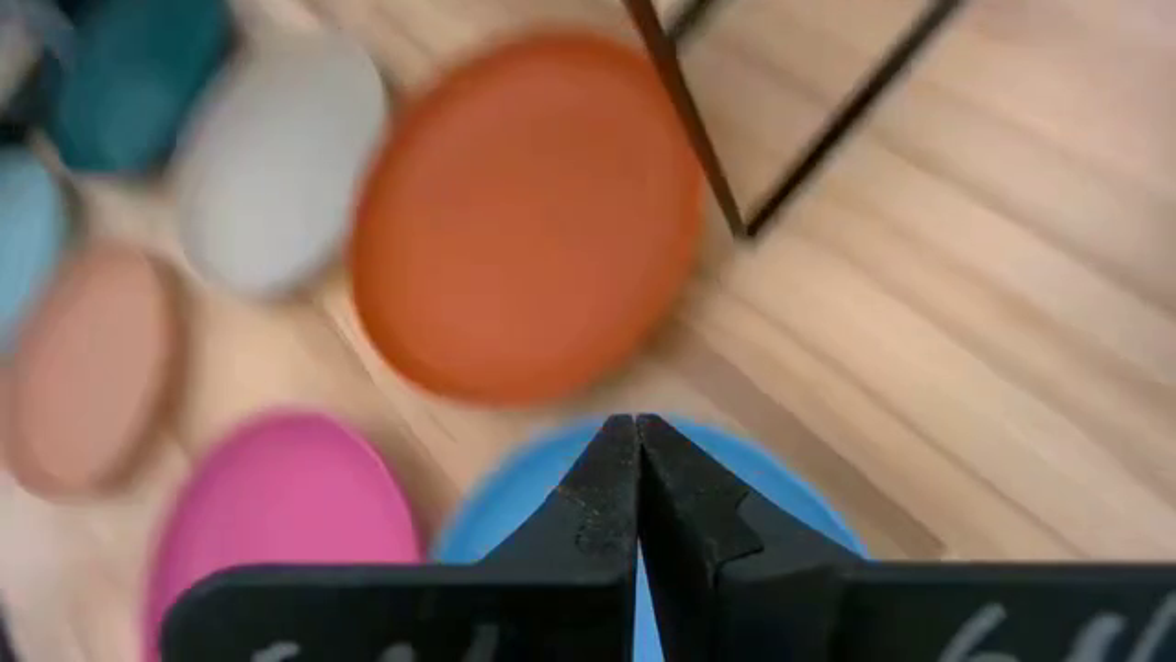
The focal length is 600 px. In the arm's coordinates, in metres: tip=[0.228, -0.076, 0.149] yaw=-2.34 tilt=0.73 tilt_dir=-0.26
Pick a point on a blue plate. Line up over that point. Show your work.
Blue plate: pixel (508, 497)
Going straight down, the gripper lands at: (757, 466)
Error right in the image ≈ -0.104 m
Error up in the image ≈ -0.012 m
Image right, in the arm's axes = (cos(yaw), sin(yaw)) = (cos(-2.34), sin(-2.34)) = (-0.696, -0.718)
Image up, in the arm's axes = (-sin(yaw), cos(yaw)) = (0.718, -0.696)
Move = error right × image right + error up × image up = -0.104 × (-0.696, -0.718) + (-0.012) × (0.718, -0.696) = (0.064, 0.083) m
New position = tip + move = (0.228, -0.076) + (0.064, 0.083) = (0.292, 0.007) m
Distance to move = √(0.064² + 0.083²) = 0.105 m
Lined up already (within 0.02 m)? 0.105 ≥ 0.02, so no
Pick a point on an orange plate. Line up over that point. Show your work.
Orange plate: pixel (528, 223)
Going straight down, the gripper lands at: (757, 466)
Error right in the image ≈ -0.105 m
Error up in the image ≈ 0.121 m
Image right, in the arm's axes = (cos(yaw), sin(yaw)) = (cos(-2.34), sin(-2.34)) = (-0.696, -0.718)
Image up, in the arm's axes = (-sin(yaw), cos(yaw)) = (0.718, -0.696)
Move = error right × image right + error up × image up = -0.105 × (-0.696, -0.718) + 0.121 × (0.718, -0.696) = (0.160, -0.009) m
New position = tip + move = (0.228, -0.076) + (0.160, -0.009) = (0.388, -0.085) m
Distance to move = √(0.160² + (-0.009)²) = 0.160 m
Lined up already (within 0.02 m)? 0.160 ≥ 0.02, so no
